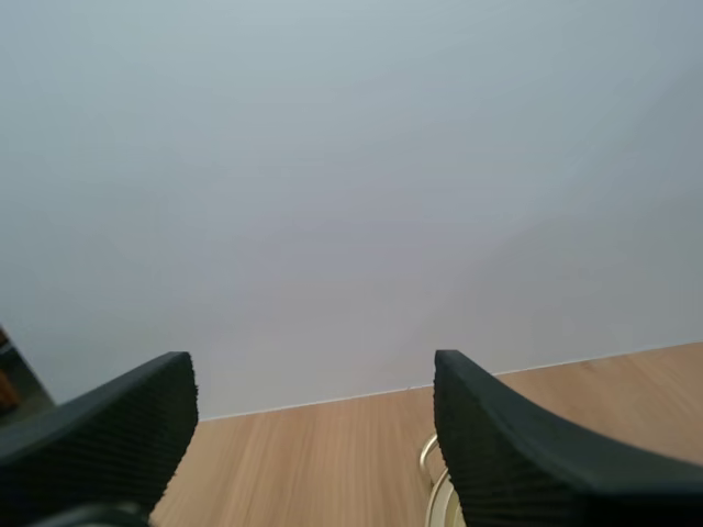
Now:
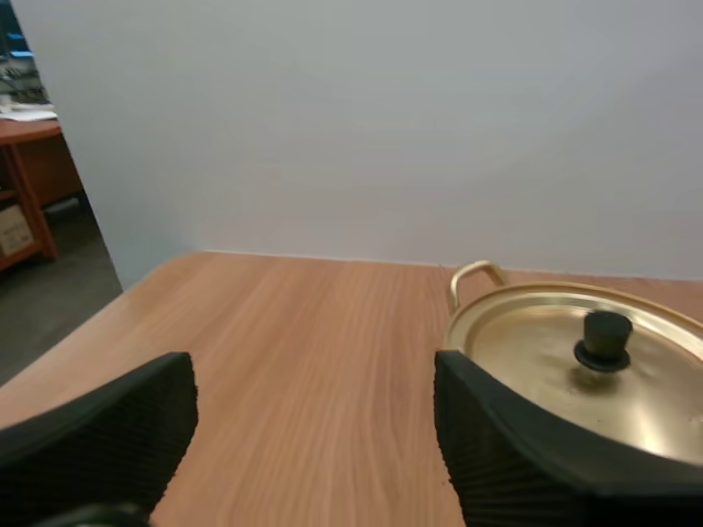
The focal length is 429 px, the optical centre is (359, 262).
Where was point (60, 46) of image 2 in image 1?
[6, 279]
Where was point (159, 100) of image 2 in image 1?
[112, 305]
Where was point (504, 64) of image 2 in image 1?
[419, 220]
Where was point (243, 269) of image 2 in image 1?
[225, 438]
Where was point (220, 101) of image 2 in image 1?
[170, 295]
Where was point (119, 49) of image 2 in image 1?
[64, 271]
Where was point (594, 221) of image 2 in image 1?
[532, 324]
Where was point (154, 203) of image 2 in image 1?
hidden
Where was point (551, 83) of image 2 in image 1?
[463, 227]
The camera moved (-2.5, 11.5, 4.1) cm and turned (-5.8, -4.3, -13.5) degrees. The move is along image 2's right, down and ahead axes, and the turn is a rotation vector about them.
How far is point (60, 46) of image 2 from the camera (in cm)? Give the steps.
Same point in image 1: (6, 279)
Lens distortion: small
Corrected for the turn = (6, 279) rotated by (5.8, 4.3, 13.5) degrees = (64, 161)
Disparity in y = 161 - 46 = 115 px
Pixels from centre = 161 - 262 = -101 px
Depth = (focal length · move down - pixels from centre · move ahead) / disparity = (429 · 11.5 - (-101) · 4.1) / 115 = (4933.5 - (-414.1)) / 115 = 5347.6 / 115 = 46.5 cm
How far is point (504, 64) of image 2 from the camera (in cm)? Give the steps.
Same point in image 1: (419, 220)
Lens distortion: small
Corrected for the turn = (419, 220) rotated by (5.8, 4.3, 13.5) degrees = (467, 195)
Disparity in y = 195 - 64 = 131 px
Pixels from centre = 195 - 262 = -67 px
Depth = (focal length · move down - pixels from centre · move ahead) / disparity = (429 · 11.5 - (-67) · 4.1) / 131 = (4933.5 - (-274.7)) / 131 = 5208.2 / 131 = 39.8 cm
